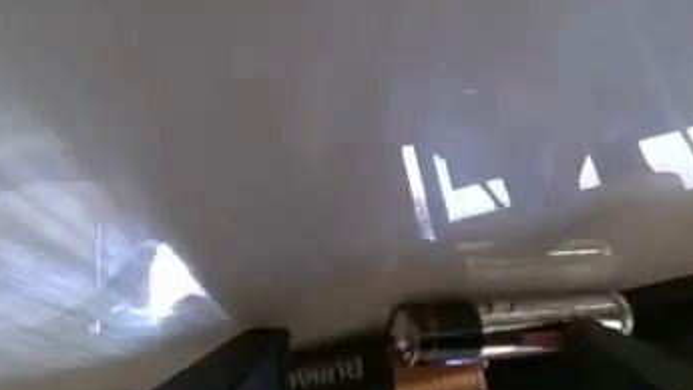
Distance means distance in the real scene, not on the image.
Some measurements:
pixel (382,230) to pixel (454,268) dist:
20 mm.
pixel (137,260) depth:
78 mm.
est. distance pixel (137,260) to pixel (557,318):
70 mm.
